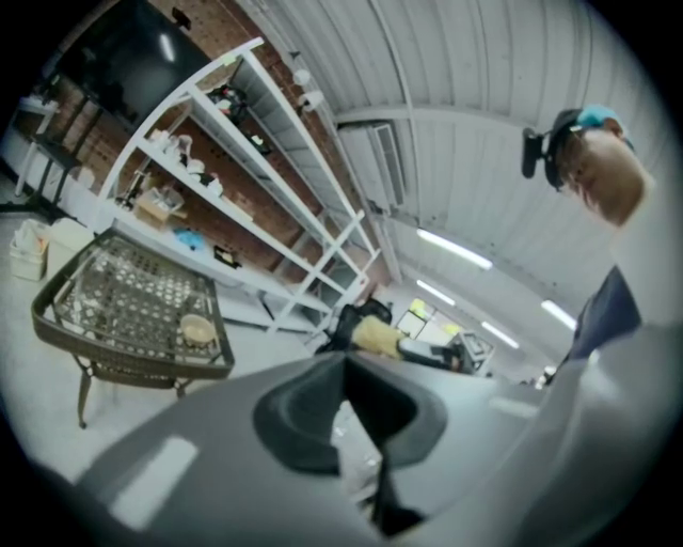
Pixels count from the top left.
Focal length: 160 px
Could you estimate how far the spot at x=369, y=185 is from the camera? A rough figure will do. around 2.2 meters
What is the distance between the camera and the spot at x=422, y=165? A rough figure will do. around 1.6 meters
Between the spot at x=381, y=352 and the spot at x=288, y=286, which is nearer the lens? the spot at x=381, y=352
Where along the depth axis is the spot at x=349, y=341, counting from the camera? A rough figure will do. around 1.2 meters
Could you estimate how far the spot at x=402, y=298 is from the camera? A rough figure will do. around 5.6 meters
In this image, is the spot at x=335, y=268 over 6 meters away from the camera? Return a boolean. false
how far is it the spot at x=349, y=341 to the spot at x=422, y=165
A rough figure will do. around 2.1 meters
